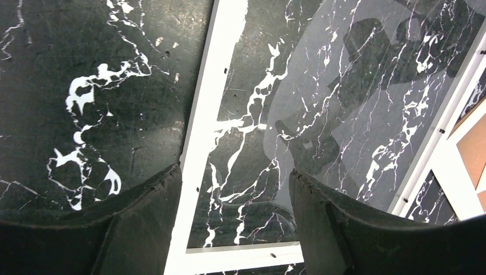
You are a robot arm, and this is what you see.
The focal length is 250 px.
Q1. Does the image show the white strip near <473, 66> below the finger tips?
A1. no

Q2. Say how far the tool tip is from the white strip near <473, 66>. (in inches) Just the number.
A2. 14.0

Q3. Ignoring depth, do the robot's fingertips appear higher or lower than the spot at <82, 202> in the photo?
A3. higher

